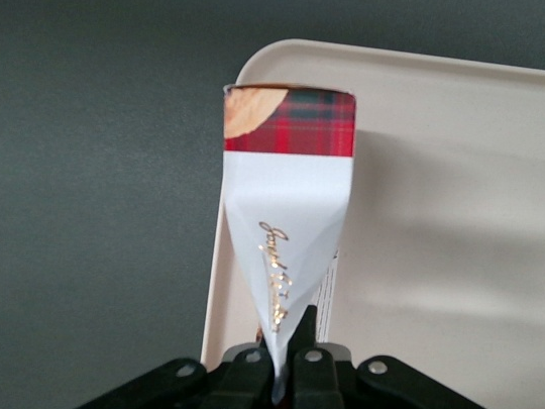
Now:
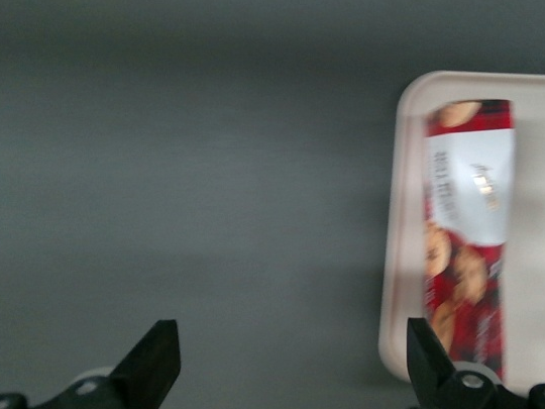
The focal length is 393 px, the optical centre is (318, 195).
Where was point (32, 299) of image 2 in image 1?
out of view
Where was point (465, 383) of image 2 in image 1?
on the gripper
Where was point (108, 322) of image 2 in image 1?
out of view
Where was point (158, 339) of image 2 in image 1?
on the gripper
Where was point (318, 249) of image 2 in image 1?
[117, 284]
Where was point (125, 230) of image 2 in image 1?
out of view
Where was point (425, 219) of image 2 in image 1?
hidden
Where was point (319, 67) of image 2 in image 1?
[135, 23]
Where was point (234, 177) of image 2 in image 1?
[3, 170]
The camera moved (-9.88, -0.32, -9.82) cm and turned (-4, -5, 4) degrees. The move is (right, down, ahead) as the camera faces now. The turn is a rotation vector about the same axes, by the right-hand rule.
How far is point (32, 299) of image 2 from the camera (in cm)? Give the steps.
In image 1: out of view, so can't triangulate
Estimated depth ~ 38.9 cm
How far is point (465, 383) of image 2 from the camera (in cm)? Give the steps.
In image 1: it moves with the camera, so can't triangulate
Estimated depth ~ 10.2 cm
